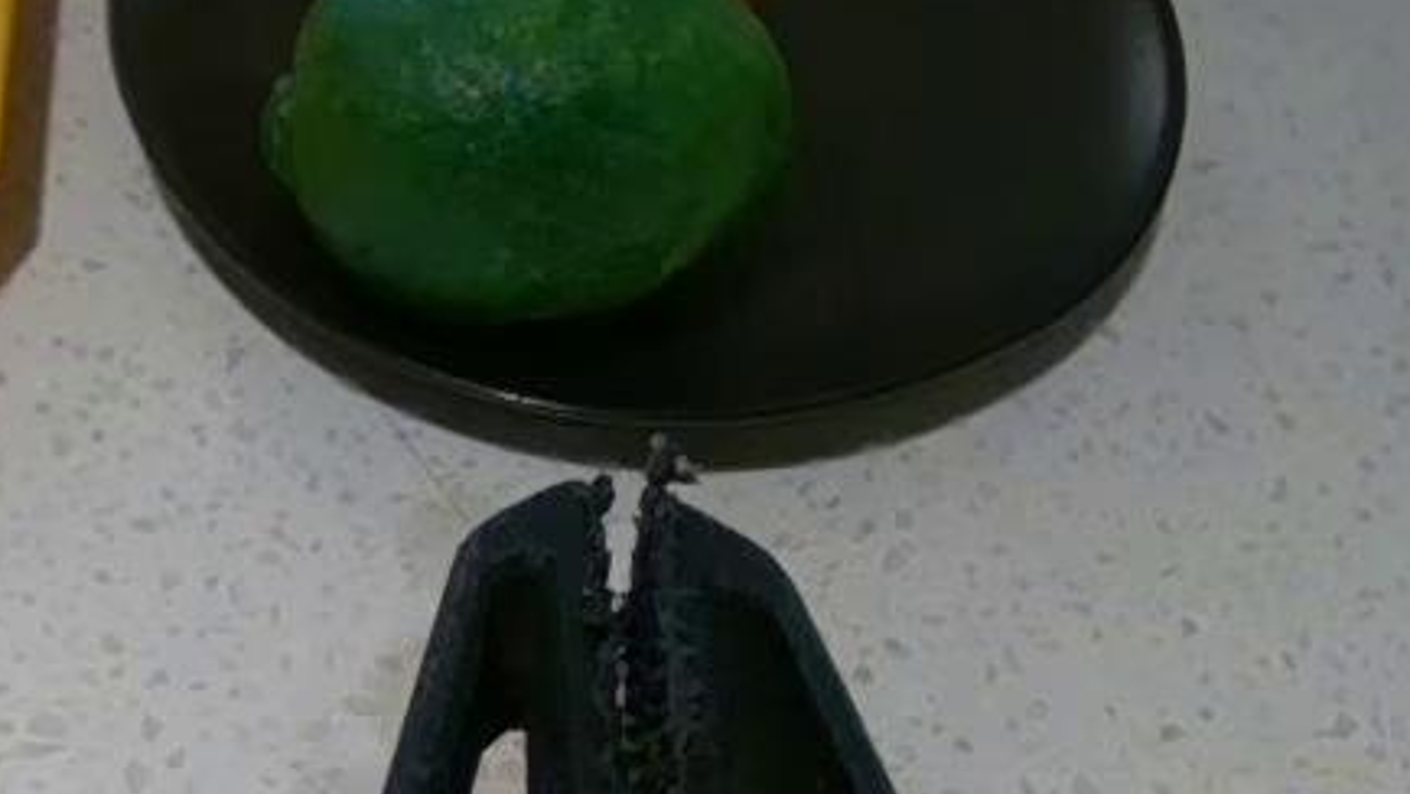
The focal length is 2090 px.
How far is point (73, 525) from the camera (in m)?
0.346
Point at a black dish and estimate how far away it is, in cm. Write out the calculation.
Position in the image: (942, 235)
Endpoints: (112, 32), (1184, 96)
Apparent size = sqrt((1184 - 112)^2 + (96 - 32)^2) = 1074 px
Real size ≈ 19.8 cm
Depth = focal length * real size / apparent size = 2090 * 19.8 / 1074 = 38.5 cm
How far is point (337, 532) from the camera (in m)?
0.348
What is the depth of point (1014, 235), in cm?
37.4
